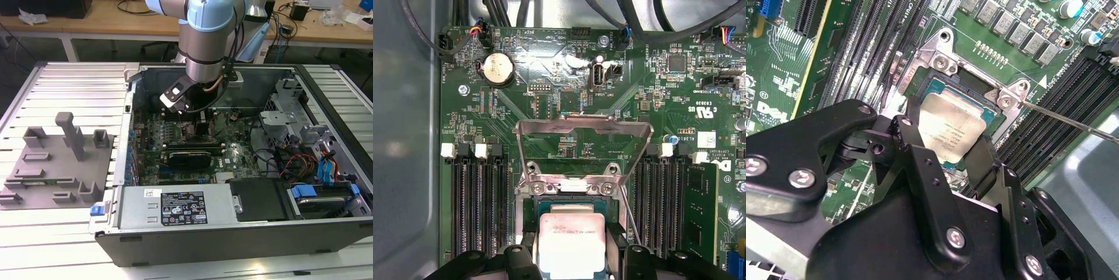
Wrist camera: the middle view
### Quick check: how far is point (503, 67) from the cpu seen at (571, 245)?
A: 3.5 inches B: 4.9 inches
B

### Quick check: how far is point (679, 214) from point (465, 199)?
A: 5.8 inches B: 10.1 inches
A

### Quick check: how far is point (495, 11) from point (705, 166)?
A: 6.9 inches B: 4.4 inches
A

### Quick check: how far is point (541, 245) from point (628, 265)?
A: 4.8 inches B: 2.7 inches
B

